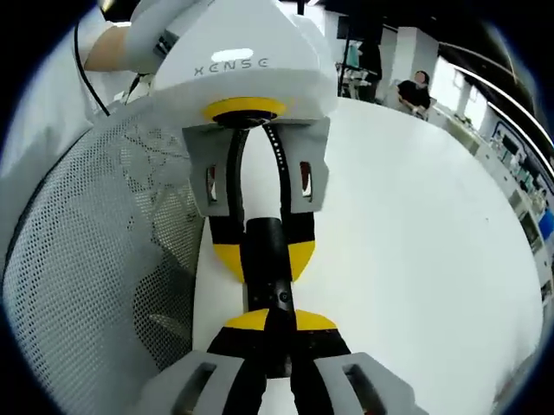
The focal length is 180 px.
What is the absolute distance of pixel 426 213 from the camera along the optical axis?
21.7 centimetres

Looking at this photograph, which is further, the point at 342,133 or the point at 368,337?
the point at 342,133

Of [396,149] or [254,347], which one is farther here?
[396,149]

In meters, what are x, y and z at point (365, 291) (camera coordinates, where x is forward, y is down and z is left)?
(0.152, 0.068, -0.083)

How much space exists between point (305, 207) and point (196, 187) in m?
0.077

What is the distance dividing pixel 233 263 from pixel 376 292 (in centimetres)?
13.7

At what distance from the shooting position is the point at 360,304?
144 millimetres

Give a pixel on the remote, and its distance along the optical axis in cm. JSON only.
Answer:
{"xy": [267, 277], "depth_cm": 14.4}

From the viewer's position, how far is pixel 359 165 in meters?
0.279

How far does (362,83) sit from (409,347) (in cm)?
229.8

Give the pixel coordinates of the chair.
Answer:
[95, 259]

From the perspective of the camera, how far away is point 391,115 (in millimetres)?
545

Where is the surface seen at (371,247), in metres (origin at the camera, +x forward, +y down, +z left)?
(0.182, 0.030, -0.102)

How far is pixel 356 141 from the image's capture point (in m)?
0.339

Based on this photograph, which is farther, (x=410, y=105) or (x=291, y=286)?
(x=410, y=105)

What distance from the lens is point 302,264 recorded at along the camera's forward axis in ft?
0.457

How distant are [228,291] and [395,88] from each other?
2.509 metres

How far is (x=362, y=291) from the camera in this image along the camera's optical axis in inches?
5.98

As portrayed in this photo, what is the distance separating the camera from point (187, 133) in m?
0.101
